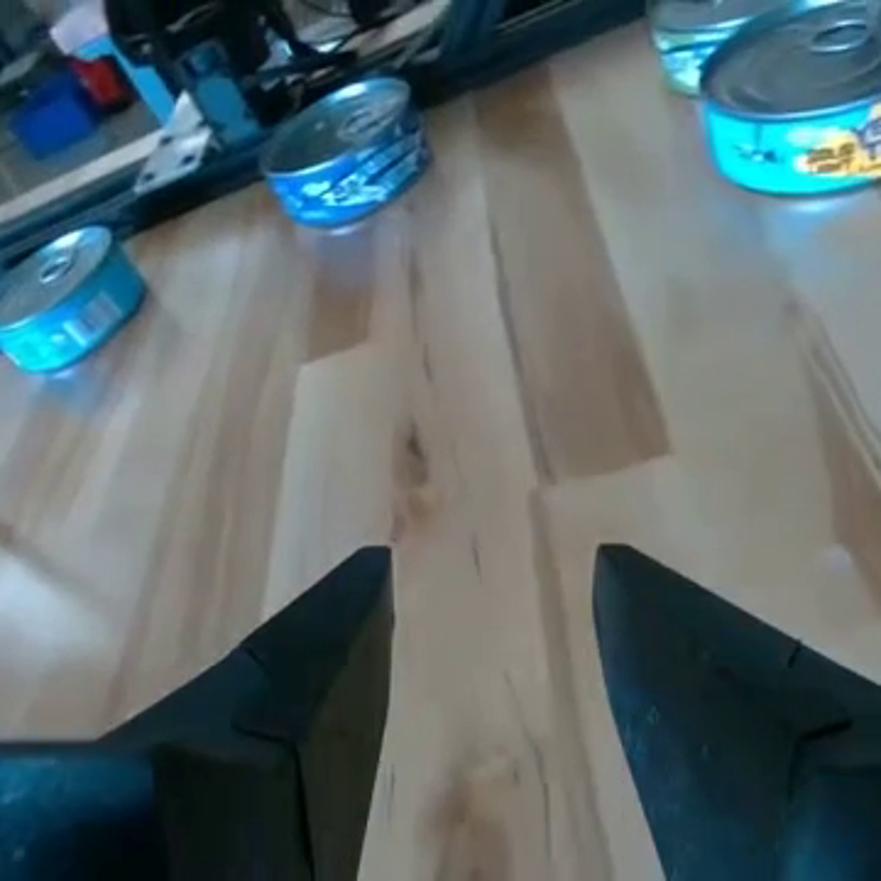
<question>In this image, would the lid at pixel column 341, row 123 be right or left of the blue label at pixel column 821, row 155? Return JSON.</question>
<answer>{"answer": "left"}</answer>
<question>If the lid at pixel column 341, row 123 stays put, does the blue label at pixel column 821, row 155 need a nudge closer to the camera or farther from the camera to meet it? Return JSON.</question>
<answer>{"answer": "farther"}</answer>
